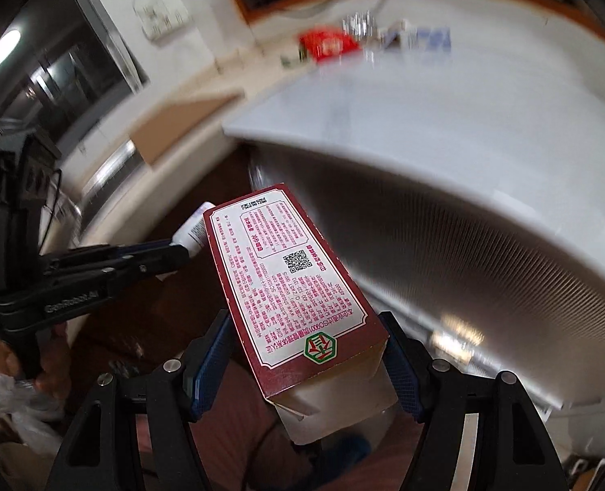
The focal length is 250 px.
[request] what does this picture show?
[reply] A wrist-camera view of a gripper holding a maroon and white box with printed text next to a white counter, with a second gripper reaching in from the left.
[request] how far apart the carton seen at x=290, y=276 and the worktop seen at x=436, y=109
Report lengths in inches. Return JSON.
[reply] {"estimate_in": 8}
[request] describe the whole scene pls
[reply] A gripper with black and dark blue fingers holds a printed box upright in the middle of the view, with its bottom flap hanging open. Behind it is a white countertop with a few small items at the far end, including something red, and a window is at the upper left. Another black gripper arm comes in from the left holding something white, and a person's legs are visible below.
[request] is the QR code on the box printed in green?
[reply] No, it's black.
